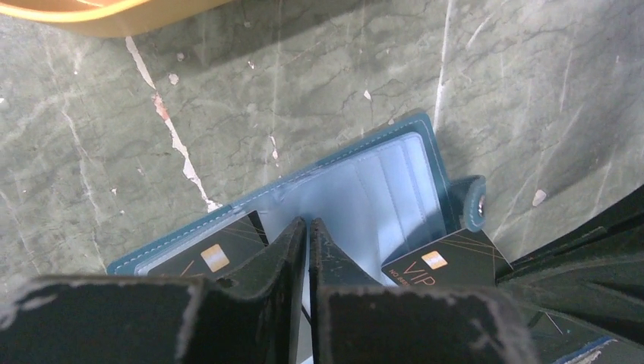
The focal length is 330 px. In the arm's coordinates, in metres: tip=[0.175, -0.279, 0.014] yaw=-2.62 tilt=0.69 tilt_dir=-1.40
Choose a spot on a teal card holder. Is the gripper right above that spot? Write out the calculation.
Teal card holder: pixel (357, 189)
Where the gripper would land: (303, 216)
Error right in the image ≈ 0.024 m
Error up in the image ≈ 0.014 m
Image right, in the arm's axes = (cos(yaw), sin(yaw)) = (cos(-2.62), sin(-2.62)) = (-0.867, -0.498)
Image up, in the arm's axes = (-sin(yaw), cos(yaw)) = (0.498, -0.867)
Move = error right × image right + error up × image up = 0.024 × (-0.867, -0.498) + 0.014 × (0.498, -0.867) = (-0.014, -0.024) m
New position = tip + move = (0.175, -0.279) + (-0.014, -0.024) = (0.161, -0.303) m
Length of the move = √((-0.014)² + (-0.024)²) = 0.028 m
Lined up (within 0.02 m)? 0.028 ≥ 0.02, so no
